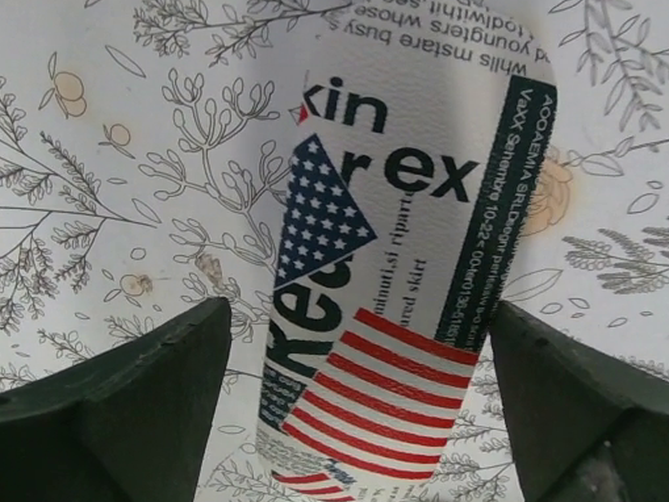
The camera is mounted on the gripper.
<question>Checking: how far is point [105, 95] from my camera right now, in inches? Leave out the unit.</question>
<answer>6.4</answer>
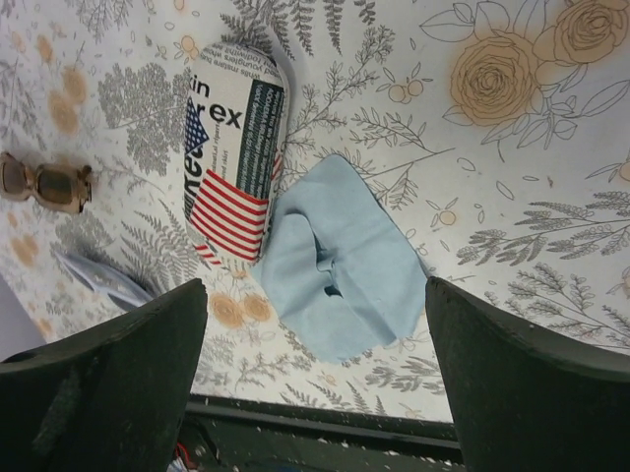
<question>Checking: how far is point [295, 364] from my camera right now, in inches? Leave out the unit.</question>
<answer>14.0</answer>
